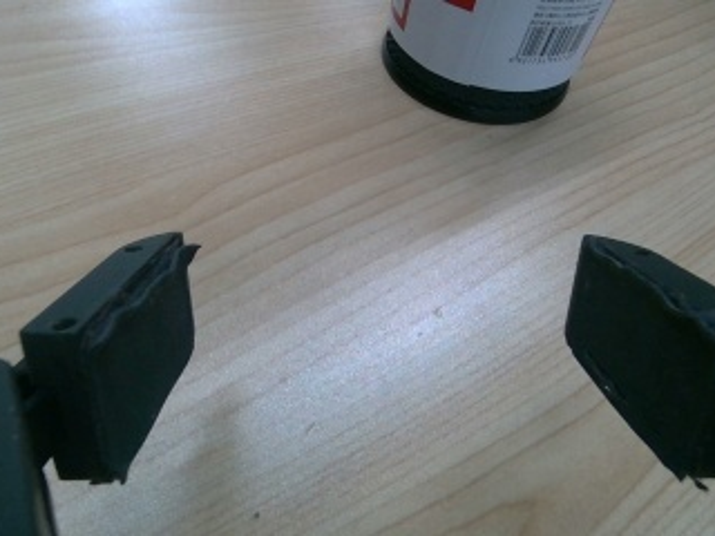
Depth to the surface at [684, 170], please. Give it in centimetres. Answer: 19.2 cm.
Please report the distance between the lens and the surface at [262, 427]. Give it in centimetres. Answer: 12.4 cm.
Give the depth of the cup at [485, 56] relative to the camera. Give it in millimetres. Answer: 176 mm.
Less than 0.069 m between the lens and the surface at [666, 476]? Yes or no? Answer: No.
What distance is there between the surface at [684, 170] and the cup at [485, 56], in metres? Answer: 0.093 m.
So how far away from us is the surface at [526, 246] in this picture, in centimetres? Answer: 16.3 cm.
